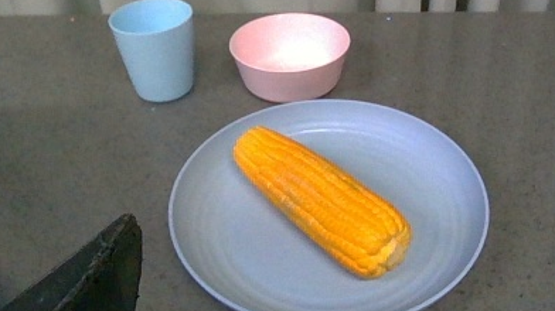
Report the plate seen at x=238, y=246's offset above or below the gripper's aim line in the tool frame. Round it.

21 cm down

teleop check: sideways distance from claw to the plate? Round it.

7 cm left

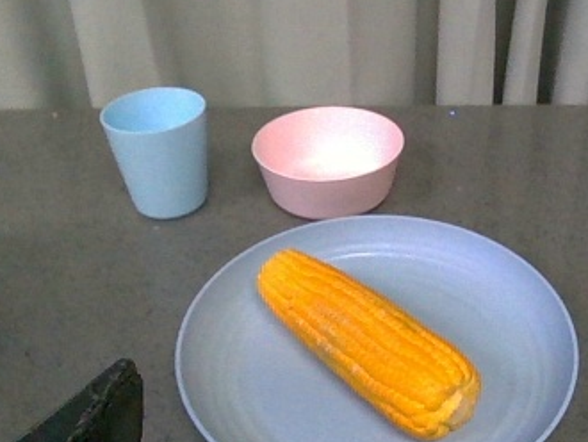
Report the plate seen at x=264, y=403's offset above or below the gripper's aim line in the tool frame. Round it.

21 cm down

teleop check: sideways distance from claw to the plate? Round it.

7 cm left

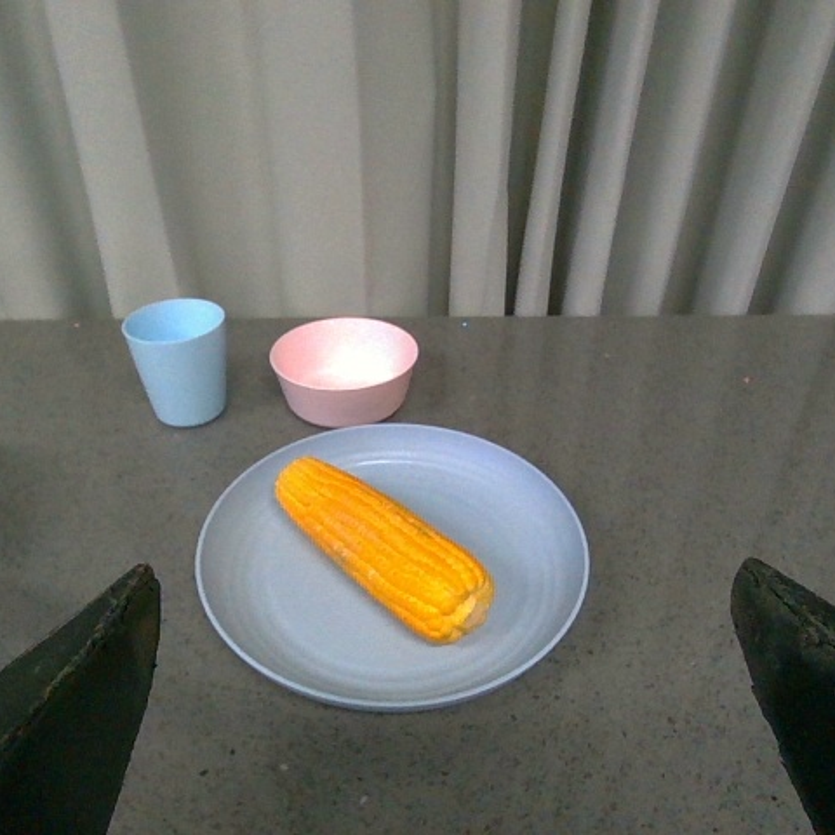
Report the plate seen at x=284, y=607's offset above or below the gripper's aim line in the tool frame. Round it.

21 cm down

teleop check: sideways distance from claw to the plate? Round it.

7 cm left

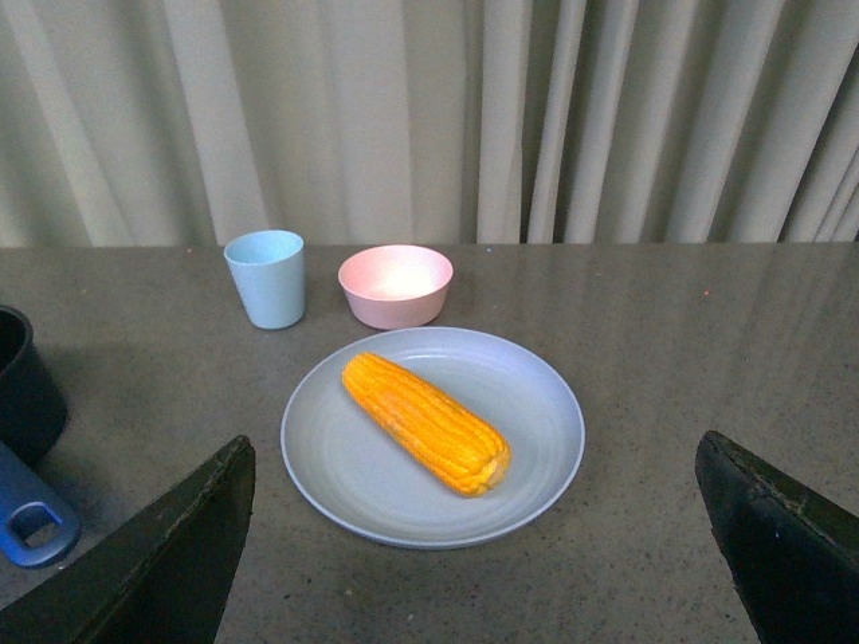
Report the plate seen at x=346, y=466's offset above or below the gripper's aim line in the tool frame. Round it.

21 cm down

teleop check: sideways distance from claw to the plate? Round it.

7 cm left

